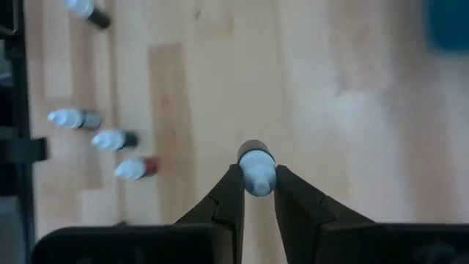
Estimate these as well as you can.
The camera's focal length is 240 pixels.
How far back from the lens is the bottle located at (72, 118) in mm? Digits only. 210
Is the bottle located at (72, 118)'s width bigger than 30 mm? (yes/no) No.
